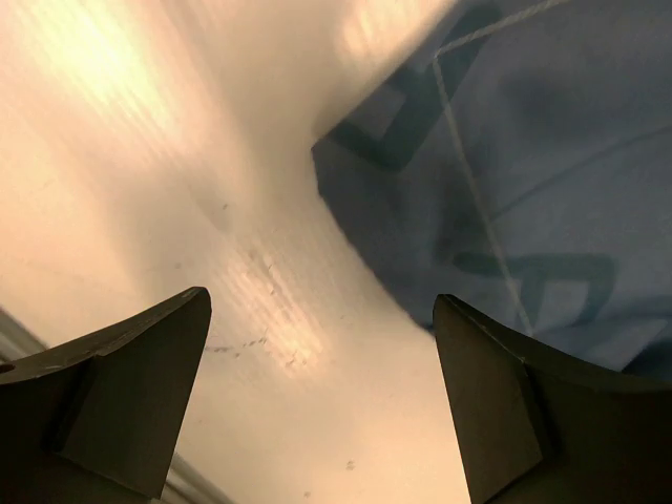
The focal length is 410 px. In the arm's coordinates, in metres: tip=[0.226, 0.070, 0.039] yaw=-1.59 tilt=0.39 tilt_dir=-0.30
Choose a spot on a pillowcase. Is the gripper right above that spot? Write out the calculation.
Pillowcase: at (515, 179)
Spot straight below the gripper: (313, 258)
Error right in the image ≈ 0.077 m
Error up in the image ≈ 0.035 m
Image right, in the arm's axes = (cos(yaw), sin(yaw)) = (cos(-1.59), sin(-1.59)) = (-0.019, -1.000)
Image up, in the arm's axes = (-sin(yaw), cos(yaw)) = (1.000, -0.019)
Move = error right × image right + error up × image up = 0.077 × (-0.019, -1.000) + 0.035 × (1.000, -0.019) = (0.034, -0.078) m
New position = tip + move = (0.226, 0.070) + (0.034, -0.078) = (0.260, -0.008) m
Length of the move = √(0.034² + (-0.078)²) = 0.085 m
Lined up (within 0.02 m)? 0.085 ≥ 0.02, so no
